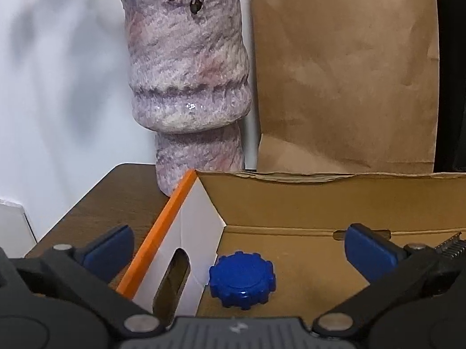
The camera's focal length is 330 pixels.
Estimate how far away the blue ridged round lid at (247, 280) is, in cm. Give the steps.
Physical size ≈ 5.3 cm
Edges: (208, 280), (276, 280)
Size in pixels = 276 - 208 = 68 px
Depth = focal length * physical size / size in pixels = 330 * 5.3 / 68 = 25.7 cm
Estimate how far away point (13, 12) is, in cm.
44.6
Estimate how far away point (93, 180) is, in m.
0.551
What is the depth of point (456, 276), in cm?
7.5
